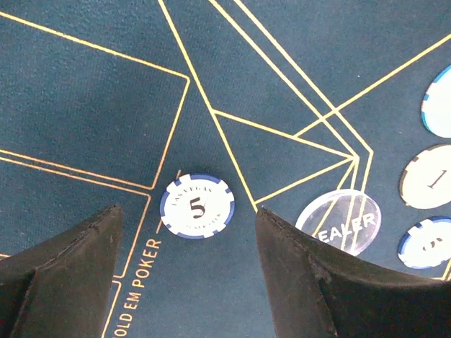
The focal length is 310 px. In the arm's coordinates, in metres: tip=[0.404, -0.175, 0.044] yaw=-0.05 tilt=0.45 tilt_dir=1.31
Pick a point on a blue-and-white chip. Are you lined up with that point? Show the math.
Blue-and-white chip: at (198, 202)
Going straight down, the gripper lands at: (184, 198)
Error right in the picture ~ 0.008 m
Error up in the picture ~ -0.003 m
Picture right, in the arm's axes = (cos(yaw), sin(yaw)) = (cos(-0.05), sin(-0.05)) = (0.999, -0.050)
Picture up, in the arm's axes = (-sin(yaw), cos(yaw)) = (0.050, 0.999)
Move = error right * picture right + error up * picture up = 0.008 * (0.999, -0.050) + (-0.003) * (0.050, 0.999) = (0.008, -0.003) m
Target = tip + move = (0.404, -0.175) + (0.008, -0.003) = (0.412, -0.178) m
Length of the move = sqrt(0.008**2 + (-0.003)**2) = 0.009 m
Lined up (within 0.02 m)? 0.009 < 0.02, so yes
